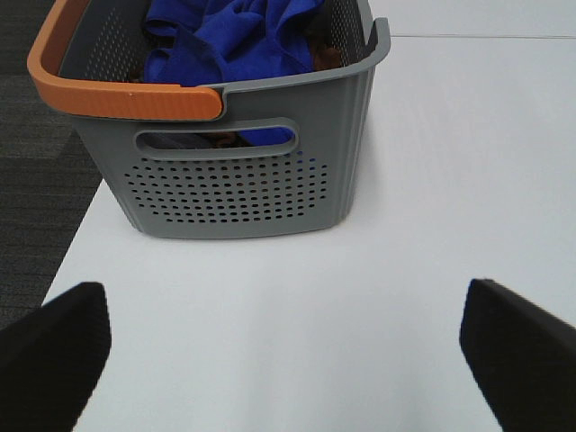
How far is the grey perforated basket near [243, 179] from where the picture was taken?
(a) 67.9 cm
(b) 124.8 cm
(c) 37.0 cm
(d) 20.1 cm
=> c
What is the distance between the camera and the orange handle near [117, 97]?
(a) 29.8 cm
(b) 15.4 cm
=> a
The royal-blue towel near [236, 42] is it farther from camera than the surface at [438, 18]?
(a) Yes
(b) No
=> b
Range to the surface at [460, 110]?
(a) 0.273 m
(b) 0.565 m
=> b
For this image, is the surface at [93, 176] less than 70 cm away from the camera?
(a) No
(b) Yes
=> a
